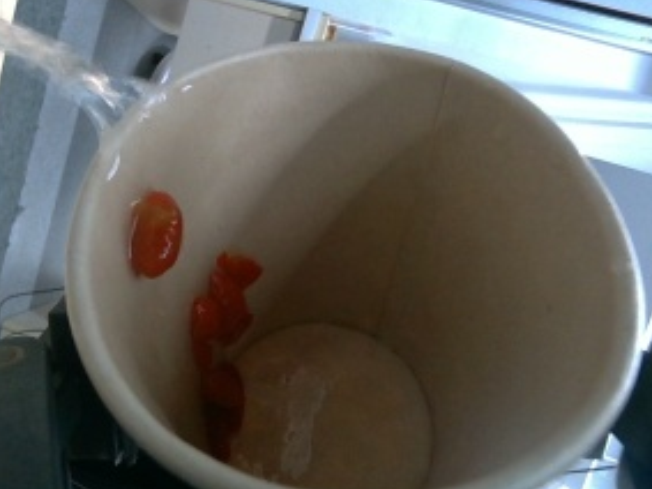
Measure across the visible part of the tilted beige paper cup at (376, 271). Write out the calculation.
True size: about 8.0 cm
Endpoints: (67, 271), (634, 271)
Size in the image = 634 - 67 = 567 px
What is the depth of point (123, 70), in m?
1.837
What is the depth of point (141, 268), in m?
0.090
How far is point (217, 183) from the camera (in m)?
0.116
